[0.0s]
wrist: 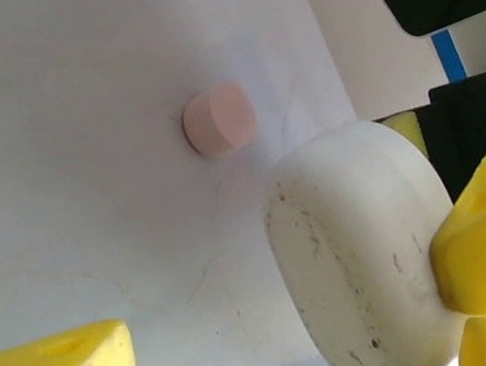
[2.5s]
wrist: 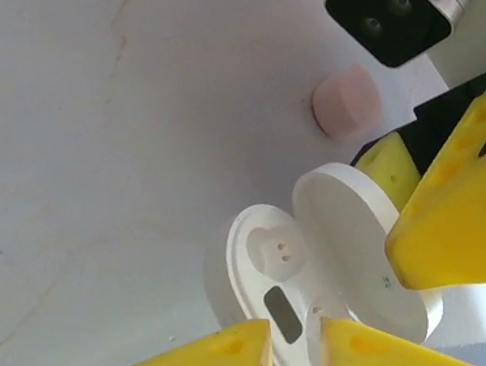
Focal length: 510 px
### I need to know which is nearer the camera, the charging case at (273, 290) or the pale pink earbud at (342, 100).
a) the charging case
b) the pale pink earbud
a

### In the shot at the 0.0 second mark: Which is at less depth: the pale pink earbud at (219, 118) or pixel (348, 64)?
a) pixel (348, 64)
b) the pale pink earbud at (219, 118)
b

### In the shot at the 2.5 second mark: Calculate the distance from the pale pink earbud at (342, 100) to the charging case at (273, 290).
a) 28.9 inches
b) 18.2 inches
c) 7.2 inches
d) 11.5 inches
c

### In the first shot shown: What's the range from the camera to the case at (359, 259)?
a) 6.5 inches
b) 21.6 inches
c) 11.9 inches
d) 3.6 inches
d

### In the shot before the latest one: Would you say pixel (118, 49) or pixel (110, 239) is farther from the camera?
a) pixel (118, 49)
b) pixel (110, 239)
a

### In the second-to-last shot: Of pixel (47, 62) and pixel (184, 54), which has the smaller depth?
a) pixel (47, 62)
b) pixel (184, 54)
a

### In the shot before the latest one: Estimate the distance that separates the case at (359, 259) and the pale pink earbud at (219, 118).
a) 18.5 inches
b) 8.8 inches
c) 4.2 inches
b

